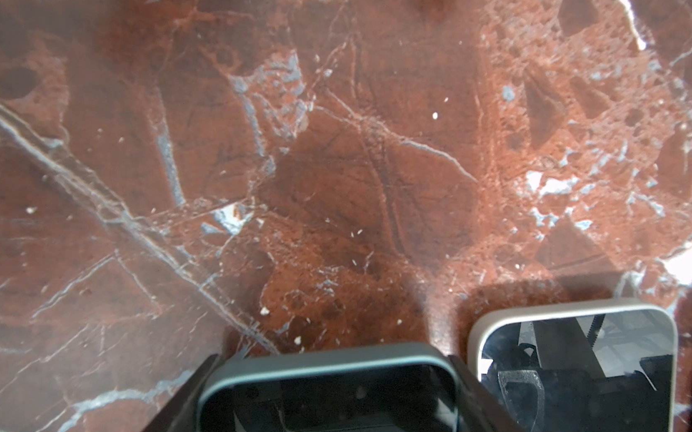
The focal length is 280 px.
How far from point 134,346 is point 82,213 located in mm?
46

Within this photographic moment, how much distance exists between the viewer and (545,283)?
0.108 m

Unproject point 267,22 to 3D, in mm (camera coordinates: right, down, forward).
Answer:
(-26, -60, 91)

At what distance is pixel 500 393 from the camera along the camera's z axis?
10.0cm

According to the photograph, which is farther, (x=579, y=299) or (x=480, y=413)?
(x=579, y=299)

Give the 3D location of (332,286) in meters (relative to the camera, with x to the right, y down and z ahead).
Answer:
(-0.005, 0.024, 0.100)

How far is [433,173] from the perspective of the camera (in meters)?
0.100

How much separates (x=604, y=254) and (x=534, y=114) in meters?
0.057

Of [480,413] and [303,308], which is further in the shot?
[303,308]

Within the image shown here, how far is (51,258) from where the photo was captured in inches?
3.59

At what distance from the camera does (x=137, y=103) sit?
0.295 ft

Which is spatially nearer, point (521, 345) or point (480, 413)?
point (480, 413)

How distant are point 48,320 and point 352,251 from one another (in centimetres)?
10.6

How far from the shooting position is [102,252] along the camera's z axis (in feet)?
0.304

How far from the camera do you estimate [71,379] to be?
0.095 meters

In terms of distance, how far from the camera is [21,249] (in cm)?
9.0

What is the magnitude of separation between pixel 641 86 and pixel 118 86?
0.182m

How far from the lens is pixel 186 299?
0.096 metres

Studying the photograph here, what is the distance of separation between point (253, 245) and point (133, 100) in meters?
0.059

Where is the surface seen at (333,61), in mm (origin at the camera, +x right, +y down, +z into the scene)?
(-4, -49, 94)

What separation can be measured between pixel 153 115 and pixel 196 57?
2.3 centimetres
